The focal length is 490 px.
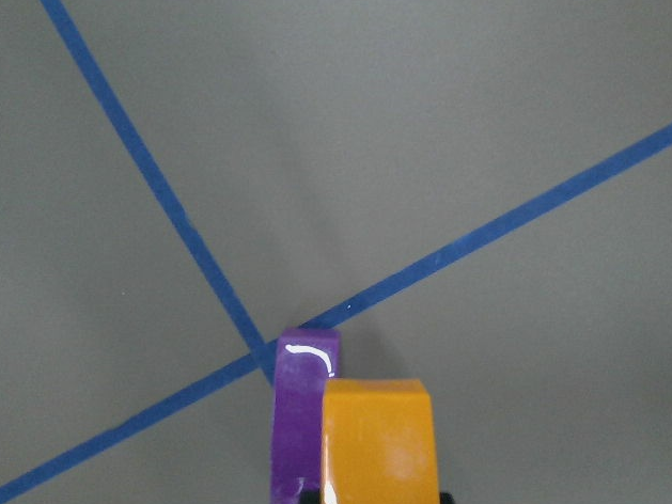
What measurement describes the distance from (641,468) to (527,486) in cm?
6.0

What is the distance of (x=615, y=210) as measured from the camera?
0.252 m

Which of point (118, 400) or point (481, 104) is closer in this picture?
point (481, 104)

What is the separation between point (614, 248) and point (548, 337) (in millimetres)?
57

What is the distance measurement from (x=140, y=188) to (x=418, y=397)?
19.9 centimetres

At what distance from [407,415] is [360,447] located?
0.053 feet

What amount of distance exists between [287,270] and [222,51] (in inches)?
4.78

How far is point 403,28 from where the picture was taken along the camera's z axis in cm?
25.3

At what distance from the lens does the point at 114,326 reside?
0.280m

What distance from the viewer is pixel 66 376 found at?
285 millimetres

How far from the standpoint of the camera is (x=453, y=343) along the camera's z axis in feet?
0.868

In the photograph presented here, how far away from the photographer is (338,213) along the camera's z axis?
264mm

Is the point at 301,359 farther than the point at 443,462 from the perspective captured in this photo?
No

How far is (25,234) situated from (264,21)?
0.586 ft

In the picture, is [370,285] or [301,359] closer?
[301,359]

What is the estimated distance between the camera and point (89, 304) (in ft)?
0.918

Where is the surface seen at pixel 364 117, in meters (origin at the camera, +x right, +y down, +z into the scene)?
(0.015, -0.070, 0.259)

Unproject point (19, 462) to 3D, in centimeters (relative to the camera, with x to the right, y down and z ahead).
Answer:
(-18.8, 12.5, 29.2)

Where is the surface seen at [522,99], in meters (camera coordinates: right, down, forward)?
(0.095, -0.077, 0.251)

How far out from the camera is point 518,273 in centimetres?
25.9

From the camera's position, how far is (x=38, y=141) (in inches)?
10.79
